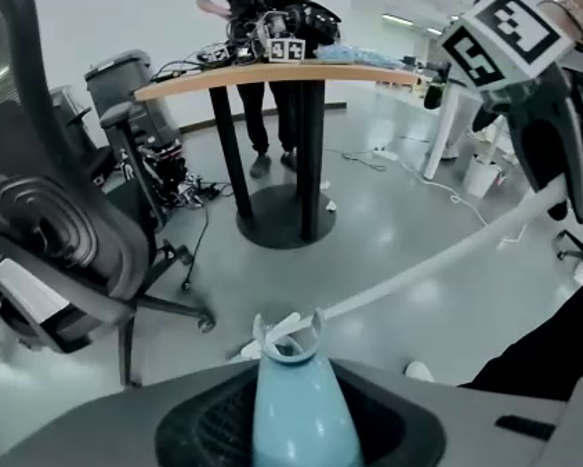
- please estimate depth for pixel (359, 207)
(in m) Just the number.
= 1.24
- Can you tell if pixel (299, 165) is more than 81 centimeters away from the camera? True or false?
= true
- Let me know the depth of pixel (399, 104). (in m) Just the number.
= 3.51
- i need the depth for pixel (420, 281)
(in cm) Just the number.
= 86
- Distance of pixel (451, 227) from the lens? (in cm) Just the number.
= 111
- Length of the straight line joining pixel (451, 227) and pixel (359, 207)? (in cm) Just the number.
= 60
